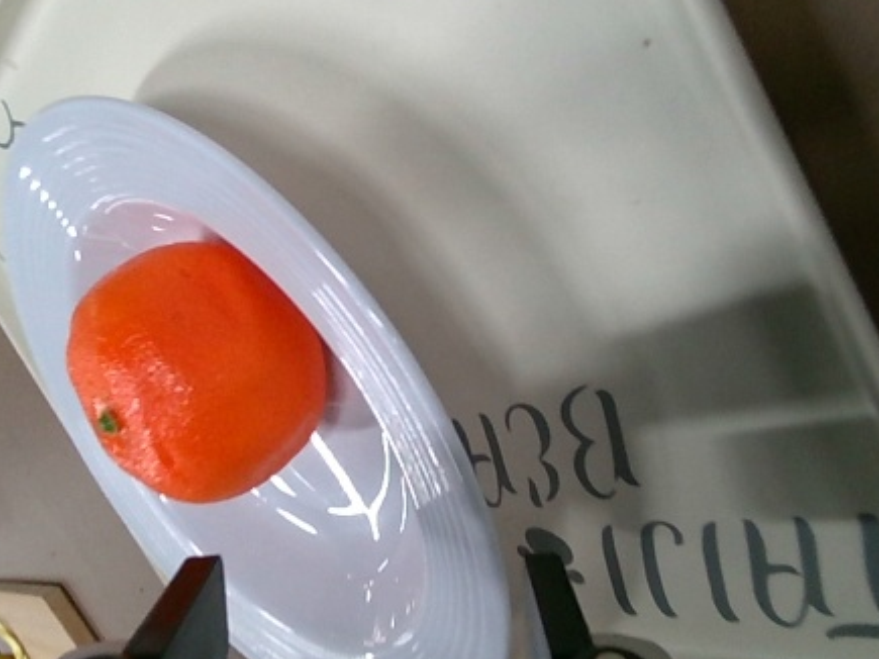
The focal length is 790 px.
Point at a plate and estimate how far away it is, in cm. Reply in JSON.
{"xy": [368, 601], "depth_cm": 26.7}
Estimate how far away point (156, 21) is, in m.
0.225
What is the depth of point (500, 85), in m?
0.162
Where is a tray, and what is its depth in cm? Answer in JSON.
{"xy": [445, 23], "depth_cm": 16.3}
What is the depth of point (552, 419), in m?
0.195
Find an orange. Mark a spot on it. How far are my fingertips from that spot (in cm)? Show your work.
Where the fingertips would meet: pixel (373, 585), depth: about 16.4 cm
Orange: pixel (192, 362), depth: about 19.7 cm
Ahead = object depth - fingertip depth = 19.7 - 16.4 = 3.3 cm
Right of the fingertips: about -4.8 cm
Down from the fingertips: about -4.4 cm
Straight-line distance = sqrt(ahead^2 + right^2 + down^2) = sqrt(3.3^2 + (-4.8)^2 + (-4.4)^2) = 7.3 cm
